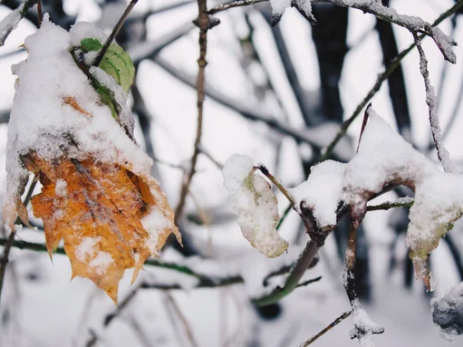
the orange maple leaf at <100, 215> range from camera: 21 cm
camera range to the leaf stem at <115, 32>: 20 cm
